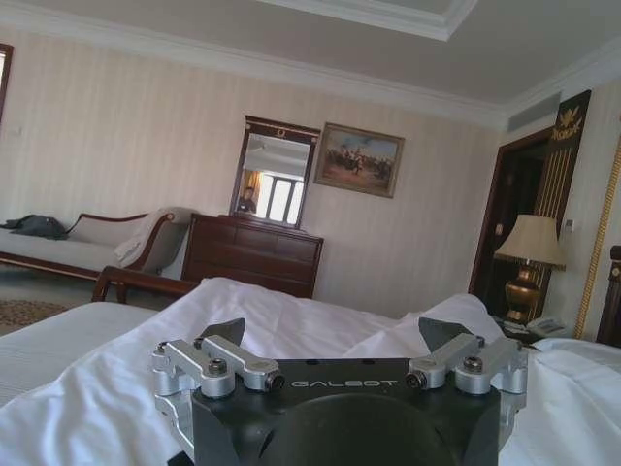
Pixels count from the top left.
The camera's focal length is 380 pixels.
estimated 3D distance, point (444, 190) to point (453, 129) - 0.6 m
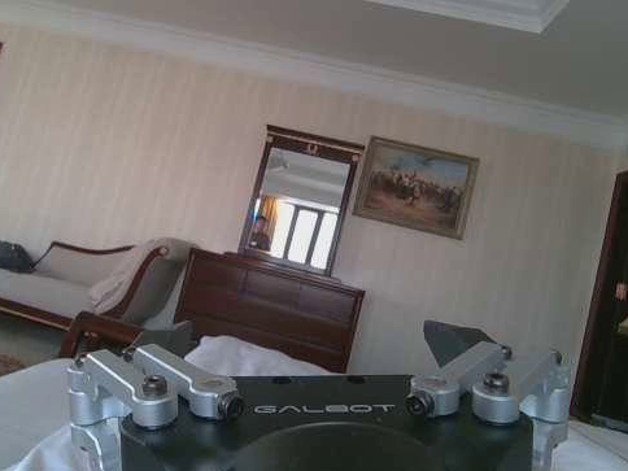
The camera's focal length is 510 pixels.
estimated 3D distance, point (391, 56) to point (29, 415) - 3.1 m
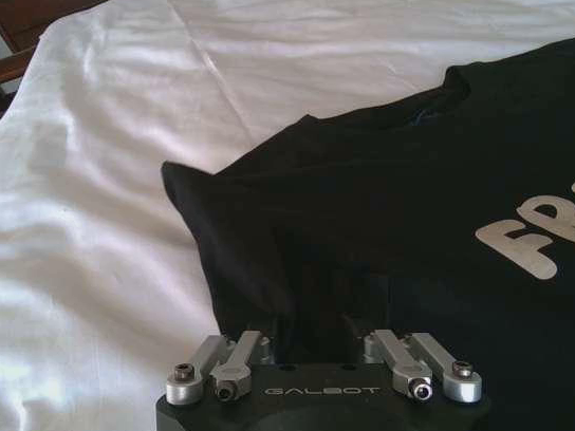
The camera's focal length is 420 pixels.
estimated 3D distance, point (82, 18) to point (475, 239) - 1.3 m
